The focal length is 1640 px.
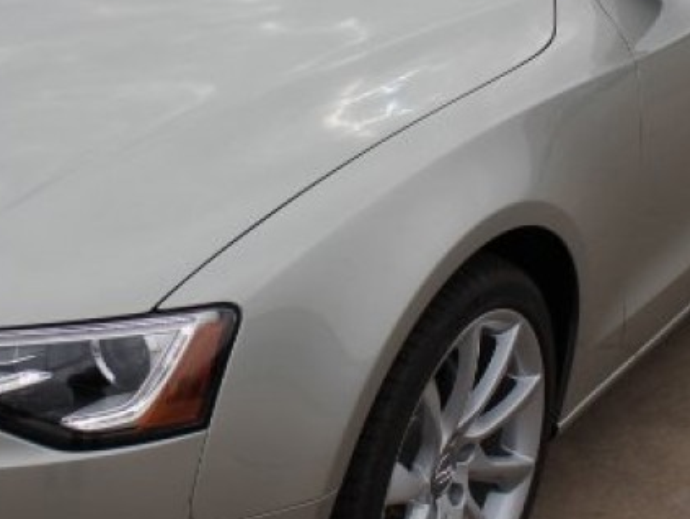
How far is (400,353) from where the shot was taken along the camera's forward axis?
2.43 meters

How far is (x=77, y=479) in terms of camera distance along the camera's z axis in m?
2.11

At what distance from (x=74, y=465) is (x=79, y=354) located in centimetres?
14

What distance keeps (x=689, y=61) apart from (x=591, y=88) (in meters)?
0.43

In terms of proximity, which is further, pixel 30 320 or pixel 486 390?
pixel 486 390

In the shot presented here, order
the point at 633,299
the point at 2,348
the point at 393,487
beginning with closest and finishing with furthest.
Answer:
the point at 2,348, the point at 393,487, the point at 633,299

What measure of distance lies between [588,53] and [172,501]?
1210mm

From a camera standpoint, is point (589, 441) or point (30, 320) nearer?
point (30, 320)

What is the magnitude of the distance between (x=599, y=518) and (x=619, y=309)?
45 centimetres

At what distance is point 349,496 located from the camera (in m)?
2.38

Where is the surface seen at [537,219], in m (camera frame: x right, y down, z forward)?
(0.31, -0.07, 2.70)

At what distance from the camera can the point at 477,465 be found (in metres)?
2.83

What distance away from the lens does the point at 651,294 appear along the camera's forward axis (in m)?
3.27

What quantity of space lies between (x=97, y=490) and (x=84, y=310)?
23 centimetres

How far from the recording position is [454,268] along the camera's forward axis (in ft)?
8.10

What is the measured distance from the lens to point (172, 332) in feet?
7.02

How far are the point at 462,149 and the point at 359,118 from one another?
17 centimetres

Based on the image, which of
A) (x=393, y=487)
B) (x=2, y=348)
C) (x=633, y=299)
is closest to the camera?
(x=2, y=348)

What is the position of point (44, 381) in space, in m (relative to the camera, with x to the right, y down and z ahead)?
(-0.39, 0.16, 2.12)

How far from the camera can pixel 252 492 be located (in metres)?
2.22

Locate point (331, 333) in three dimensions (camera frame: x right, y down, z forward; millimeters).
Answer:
(-19, 102, 2263)

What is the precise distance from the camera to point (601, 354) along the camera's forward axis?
313cm
